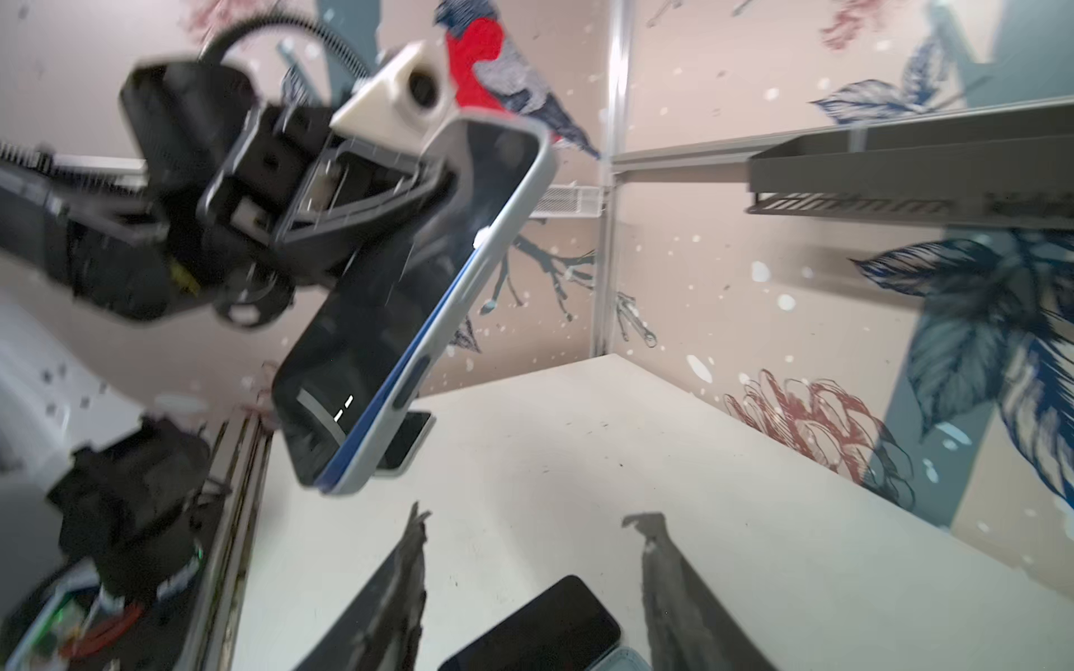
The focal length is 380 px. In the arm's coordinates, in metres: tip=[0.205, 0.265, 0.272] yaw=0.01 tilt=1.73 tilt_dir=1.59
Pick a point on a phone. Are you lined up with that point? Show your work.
Phone: pixel (561, 632)
Spot straight below the gripper: below the image
Error right in the image ≈ 0.034 m
Error up in the image ≈ 0.162 m
Image right, in the arm's axes = (cos(yaw), sin(yaw)) = (cos(0.01), sin(0.01)) = (1.000, 0.010)
Image up, in the arm's axes = (-sin(yaw), cos(yaw)) = (-0.010, 1.000)
Move = error right × image right + error up × image up = 0.034 × (1.000, 0.010) + 0.162 × (-0.010, 1.000) = (0.032, 0.162) m
New position = tip + move = (0.205, 0.265) + (0.032, 0.162) = (0.237, 0.427) m
Length of the move = √(0.032² + 0.162²) = 0.165 m
Lined up (within 0.02 m)? 0.165 ≥ 0.02, so no
